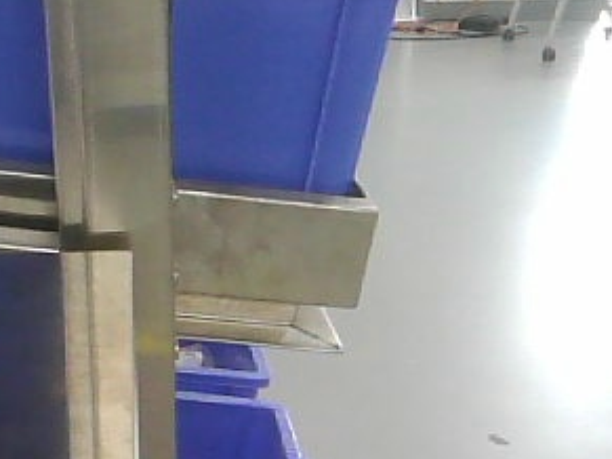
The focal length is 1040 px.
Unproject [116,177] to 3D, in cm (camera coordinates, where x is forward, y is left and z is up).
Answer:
(55.3, 10.1, 2.8)

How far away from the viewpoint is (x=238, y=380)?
1279 millimetres

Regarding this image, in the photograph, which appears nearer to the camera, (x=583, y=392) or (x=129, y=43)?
(x=129, y=43)

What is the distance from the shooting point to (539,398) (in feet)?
5.96

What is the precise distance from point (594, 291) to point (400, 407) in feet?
2.11

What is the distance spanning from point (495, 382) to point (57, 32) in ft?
4.80

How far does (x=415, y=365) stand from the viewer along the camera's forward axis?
1.92 metres

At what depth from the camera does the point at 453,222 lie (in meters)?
2.59

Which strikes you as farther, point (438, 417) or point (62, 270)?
point (438, 417)

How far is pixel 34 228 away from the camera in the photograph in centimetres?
59.2

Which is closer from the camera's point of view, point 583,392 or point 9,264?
point 9,264

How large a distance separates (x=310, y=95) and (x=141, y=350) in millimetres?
183

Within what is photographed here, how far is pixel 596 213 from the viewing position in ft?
8.72

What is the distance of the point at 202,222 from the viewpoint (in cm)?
62.0

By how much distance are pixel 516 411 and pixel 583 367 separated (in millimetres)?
212

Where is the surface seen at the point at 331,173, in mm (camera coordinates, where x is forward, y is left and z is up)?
(654, -15, 34)

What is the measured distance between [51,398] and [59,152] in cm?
17.7

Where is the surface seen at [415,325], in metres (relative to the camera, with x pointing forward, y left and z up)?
(2.072, -0.211, -0.188)

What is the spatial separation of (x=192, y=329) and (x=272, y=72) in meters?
0.17

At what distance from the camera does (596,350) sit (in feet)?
6.51

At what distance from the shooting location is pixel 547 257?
2.39m
